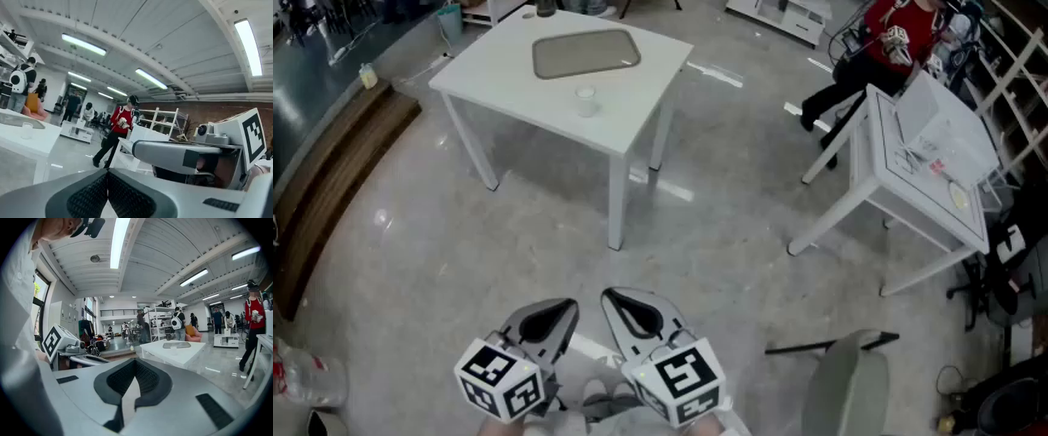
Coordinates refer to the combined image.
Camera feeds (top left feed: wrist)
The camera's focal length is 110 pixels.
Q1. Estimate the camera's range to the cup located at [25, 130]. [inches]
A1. Estimated at 14.3in.

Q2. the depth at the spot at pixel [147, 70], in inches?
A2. Roughly 145.6in from the viewpoint.

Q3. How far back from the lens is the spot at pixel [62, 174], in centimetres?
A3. I'd estimate 122.4cm.

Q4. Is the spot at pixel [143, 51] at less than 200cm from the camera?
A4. No

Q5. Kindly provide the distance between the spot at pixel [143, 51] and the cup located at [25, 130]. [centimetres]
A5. roughly 297.5cm

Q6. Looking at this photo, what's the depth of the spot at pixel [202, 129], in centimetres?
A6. Approximately 17.3cm.

